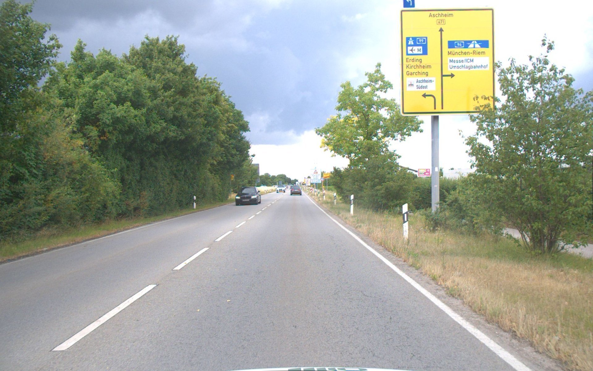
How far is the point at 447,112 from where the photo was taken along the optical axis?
17.6 m

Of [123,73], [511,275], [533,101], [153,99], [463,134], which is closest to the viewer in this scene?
[511,275]

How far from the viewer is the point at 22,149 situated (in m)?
14.5

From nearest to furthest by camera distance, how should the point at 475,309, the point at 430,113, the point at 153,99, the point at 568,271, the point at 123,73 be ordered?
1. the point at 475,309
2. the point at 568,271
3. the point at 430,113
4. the point at 123,73
5. the point at 153,99

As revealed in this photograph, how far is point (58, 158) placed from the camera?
15552 millimetres

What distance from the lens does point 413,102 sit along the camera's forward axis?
17.5 meters

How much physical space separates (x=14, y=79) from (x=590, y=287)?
12936mm

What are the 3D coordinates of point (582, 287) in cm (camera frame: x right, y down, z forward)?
(376, 133, 665)

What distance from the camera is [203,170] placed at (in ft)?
131

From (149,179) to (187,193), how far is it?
7.51m

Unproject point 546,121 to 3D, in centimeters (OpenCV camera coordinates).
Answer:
(458, -108, 931)

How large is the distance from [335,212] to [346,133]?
13.4 ft

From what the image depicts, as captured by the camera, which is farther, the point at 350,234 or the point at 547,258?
the point at 350,234

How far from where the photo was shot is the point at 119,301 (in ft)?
22.1

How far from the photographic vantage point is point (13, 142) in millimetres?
13428

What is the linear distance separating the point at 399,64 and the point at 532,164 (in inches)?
391

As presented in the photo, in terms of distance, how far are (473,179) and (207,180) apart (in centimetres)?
3290

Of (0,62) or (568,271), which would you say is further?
(0,62)

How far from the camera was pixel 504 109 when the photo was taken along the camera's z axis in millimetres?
9022

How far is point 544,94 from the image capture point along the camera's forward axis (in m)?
8.98

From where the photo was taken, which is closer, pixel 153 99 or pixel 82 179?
pixel 82 179

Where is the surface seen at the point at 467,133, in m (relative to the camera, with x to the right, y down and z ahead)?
(3.64, -1.02, 10.94)

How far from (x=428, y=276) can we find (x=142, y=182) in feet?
66.5
